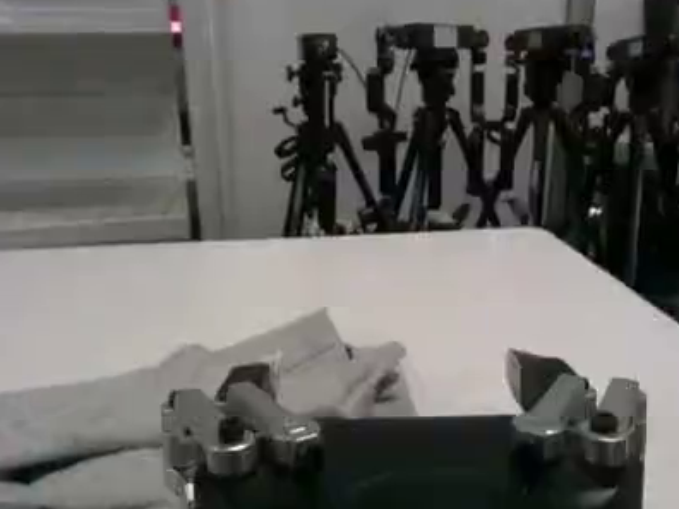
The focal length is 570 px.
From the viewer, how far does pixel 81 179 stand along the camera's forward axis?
1415 mm

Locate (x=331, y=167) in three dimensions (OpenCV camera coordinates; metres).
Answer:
(-0.013, -0.170, 1.114)

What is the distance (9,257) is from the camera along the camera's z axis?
0.693 meters

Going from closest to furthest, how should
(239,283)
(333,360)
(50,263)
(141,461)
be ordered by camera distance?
(141,461)
(333,360)
(239,283)
(50,263)

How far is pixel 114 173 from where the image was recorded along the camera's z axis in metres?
1.421

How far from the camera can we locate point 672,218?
122.4 cm

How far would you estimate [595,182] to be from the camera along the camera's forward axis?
4.133 ft

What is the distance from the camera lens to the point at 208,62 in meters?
1.422

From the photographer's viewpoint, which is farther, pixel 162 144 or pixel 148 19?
pixel 162 144

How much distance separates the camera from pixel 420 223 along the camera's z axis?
1279 mm

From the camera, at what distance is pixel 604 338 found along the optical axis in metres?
0.439

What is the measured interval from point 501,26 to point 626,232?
29.73 inches

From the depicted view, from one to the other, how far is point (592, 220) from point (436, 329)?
0.862 metres

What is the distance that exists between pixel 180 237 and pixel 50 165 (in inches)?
20.98

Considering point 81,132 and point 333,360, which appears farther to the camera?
point 81,132

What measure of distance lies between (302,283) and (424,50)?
826 millimetres

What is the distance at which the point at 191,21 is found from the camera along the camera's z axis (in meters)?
1.390

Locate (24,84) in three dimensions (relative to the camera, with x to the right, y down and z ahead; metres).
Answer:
(-0.712, -0.386, 1.340)

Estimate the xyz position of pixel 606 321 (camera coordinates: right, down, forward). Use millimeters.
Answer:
(227, 57, 465)

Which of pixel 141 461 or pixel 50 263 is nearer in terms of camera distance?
pixel 141 461

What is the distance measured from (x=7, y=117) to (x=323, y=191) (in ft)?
2.600

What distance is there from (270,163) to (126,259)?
1.002m

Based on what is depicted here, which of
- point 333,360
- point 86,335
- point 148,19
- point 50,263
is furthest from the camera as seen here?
point 148,19
